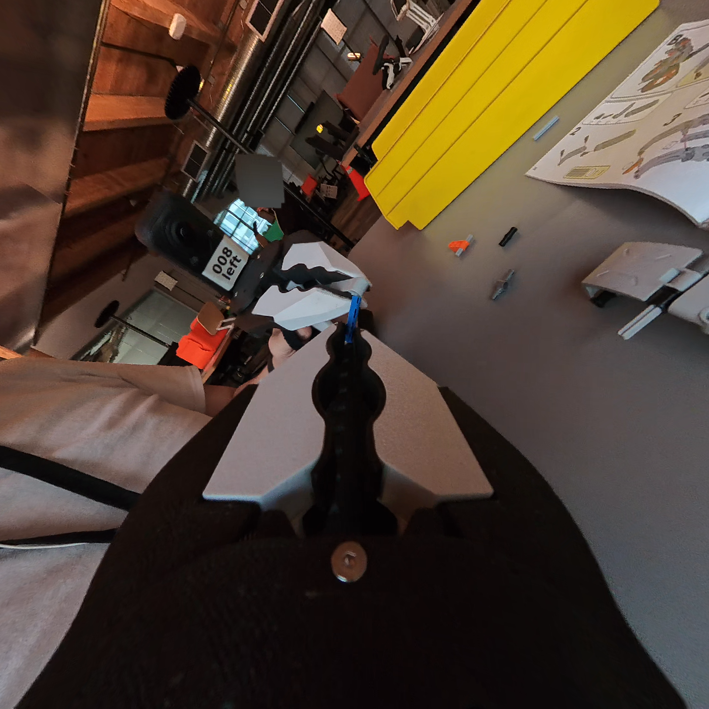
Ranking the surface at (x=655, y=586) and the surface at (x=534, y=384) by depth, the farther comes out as the surface at (x=534, y=384).
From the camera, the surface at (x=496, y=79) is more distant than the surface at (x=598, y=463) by 16.9 cm.
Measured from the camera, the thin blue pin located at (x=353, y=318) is 14.8 cm away.
